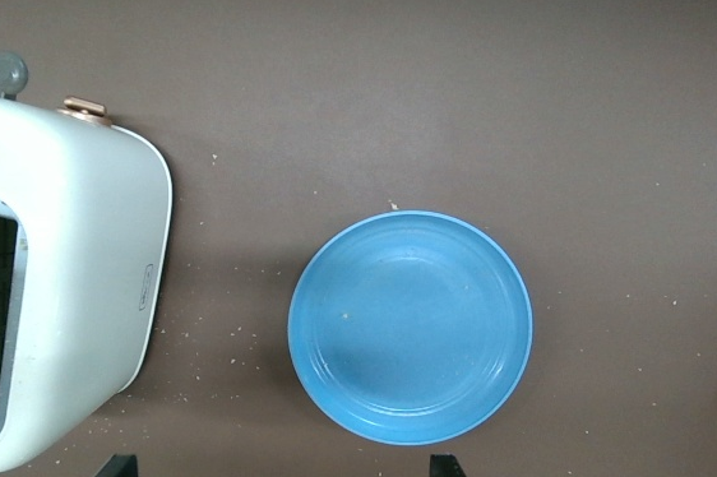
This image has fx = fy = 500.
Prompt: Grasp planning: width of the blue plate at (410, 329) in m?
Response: 0.198

